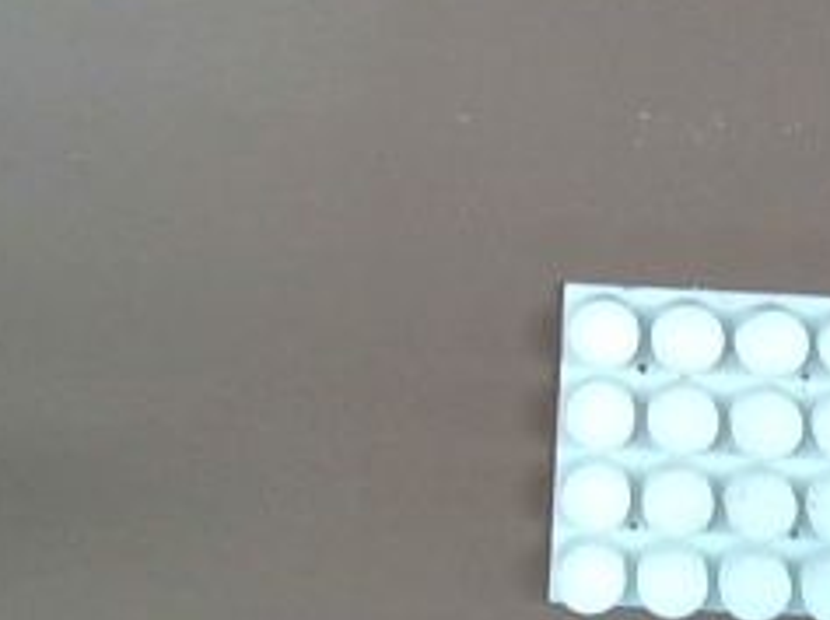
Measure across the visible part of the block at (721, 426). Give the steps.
Real size ~ 12.6 cm
Endpoints: (713, 610), (728, 292)
Apparent size = sqrt((728 - 713)**2 + (610 - 292)**2) = 318 px
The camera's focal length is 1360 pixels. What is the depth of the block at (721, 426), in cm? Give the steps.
Depth = focal length * real size / apparent size = 1360 * 12.6 / 318 = 53.9 cm
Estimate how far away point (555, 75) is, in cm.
51.9
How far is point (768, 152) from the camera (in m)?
0.52
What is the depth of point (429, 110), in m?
0.52
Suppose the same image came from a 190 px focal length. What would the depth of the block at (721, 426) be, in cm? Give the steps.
Depth = focal length * real size / apparent size = 190 * 12.6 / 318 = 7.5 cm
